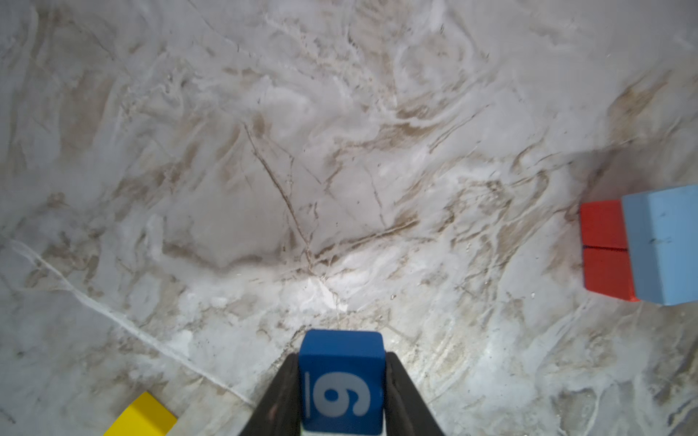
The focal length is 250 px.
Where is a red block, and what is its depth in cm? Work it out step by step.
Pixel: (607, 264)
Opposite edges: (611, 249), (611, 296)
Size in the image = 296 - 249 = 47 px
True size ≈ 3.0 cm
Distance = focal length × true size / size in the image = 250 × 3.0 / 47 = 16.0 cm
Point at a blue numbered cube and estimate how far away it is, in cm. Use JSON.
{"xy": [340, 358], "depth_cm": 8.4}
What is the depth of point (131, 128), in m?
0.173
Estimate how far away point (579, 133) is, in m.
0.180
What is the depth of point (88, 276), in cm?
17.4
